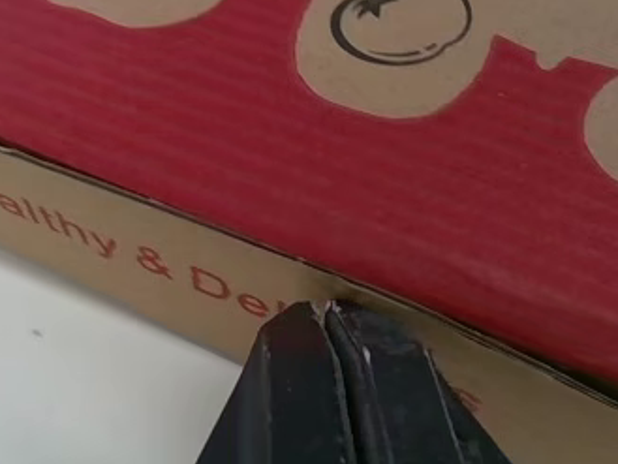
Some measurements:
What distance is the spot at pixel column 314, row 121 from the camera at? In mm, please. The spot at pixel column 314, row 121 sits about 104mm away.
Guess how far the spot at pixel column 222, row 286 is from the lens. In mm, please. It's about 106mm away.
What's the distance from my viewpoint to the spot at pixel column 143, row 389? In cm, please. 12.8cm, roughly.
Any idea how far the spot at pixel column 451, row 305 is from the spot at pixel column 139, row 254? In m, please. The distance is about 0.048m.
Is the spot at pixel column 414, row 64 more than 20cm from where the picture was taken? no
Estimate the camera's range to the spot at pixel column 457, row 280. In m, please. 0.090m.
